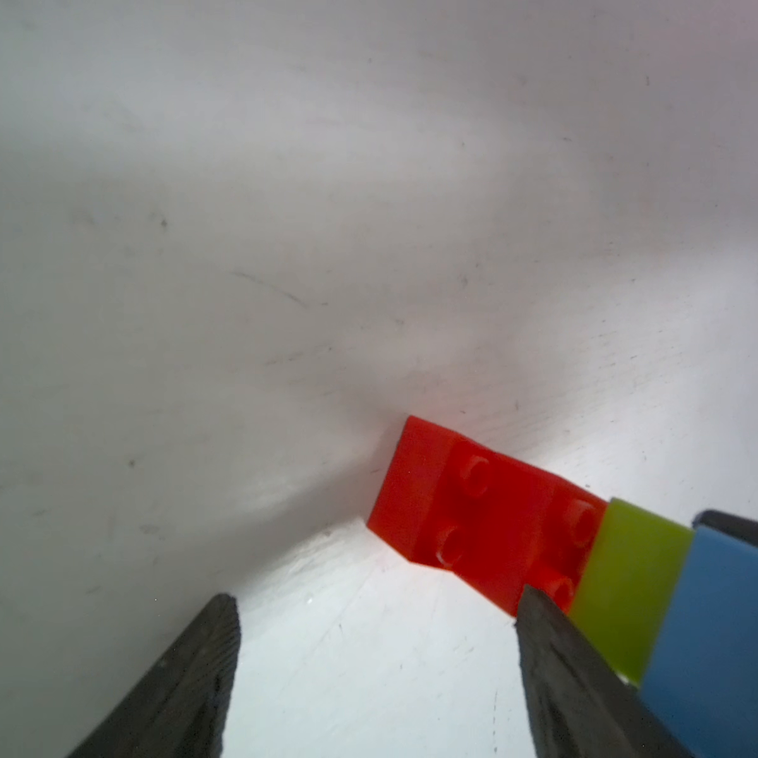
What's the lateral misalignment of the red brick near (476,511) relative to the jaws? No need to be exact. Right 2 cm
